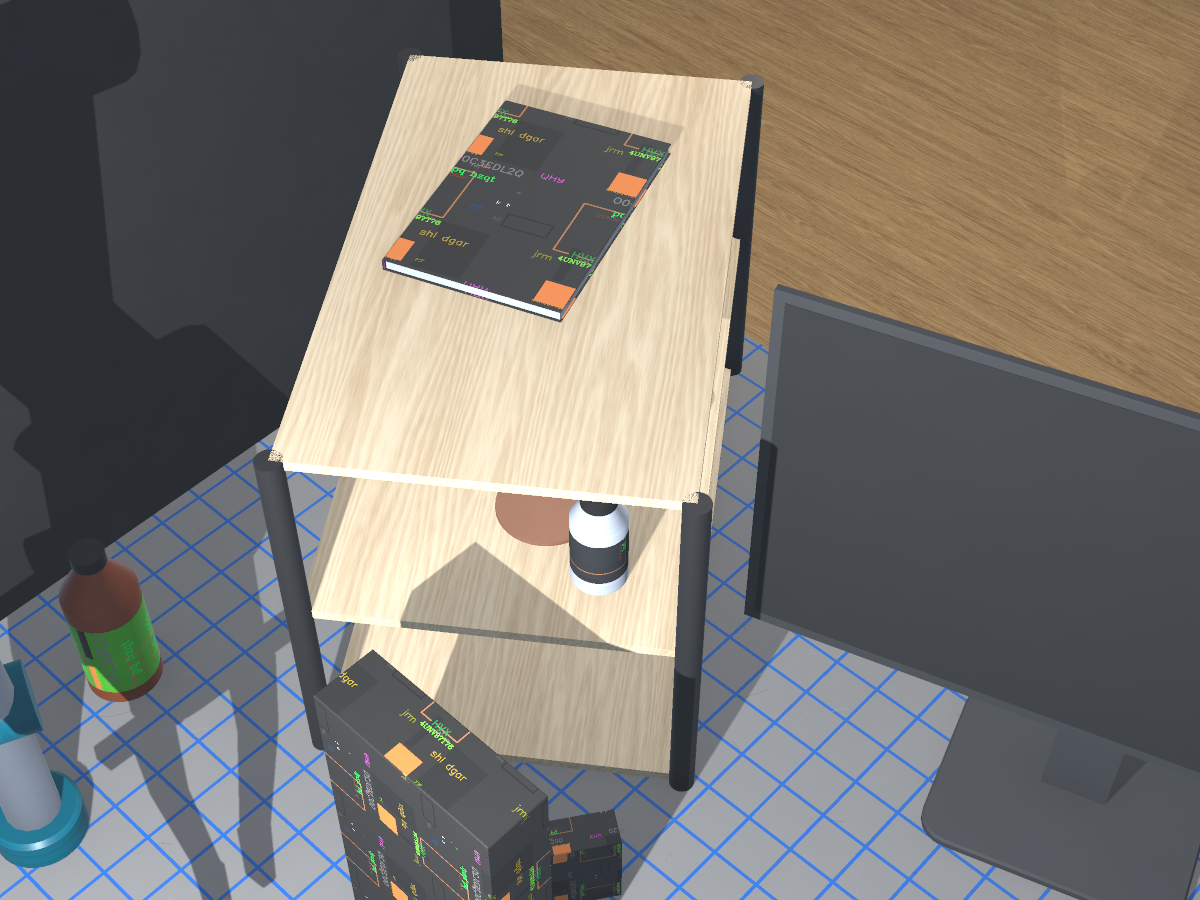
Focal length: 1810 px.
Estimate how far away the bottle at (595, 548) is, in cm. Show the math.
Real span ≈ 4.6 cm
Edge pixels: (569, 548), (628, 548)
Span in pixels = 628 − 569 = 59 px
Depth = focal length × real span ÷ span in pixels = 1810 × 4.6 ÷ 59 = 141.1 cm
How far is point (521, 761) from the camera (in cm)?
155.9
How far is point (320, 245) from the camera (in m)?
1.901
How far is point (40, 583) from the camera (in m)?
1.843
